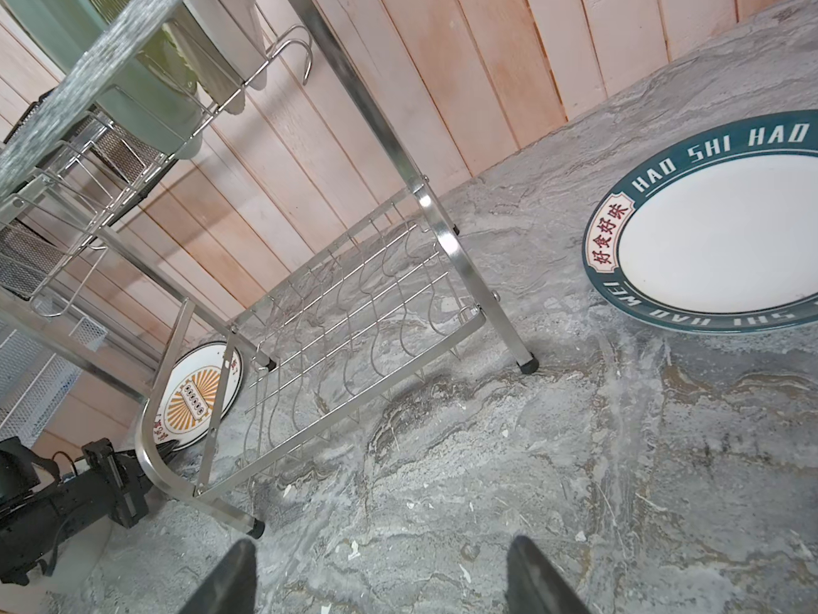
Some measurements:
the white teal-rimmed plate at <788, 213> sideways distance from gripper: 293 millimeters right
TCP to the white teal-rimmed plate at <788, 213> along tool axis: 232 millimeters
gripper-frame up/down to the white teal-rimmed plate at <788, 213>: 18 millimeters up
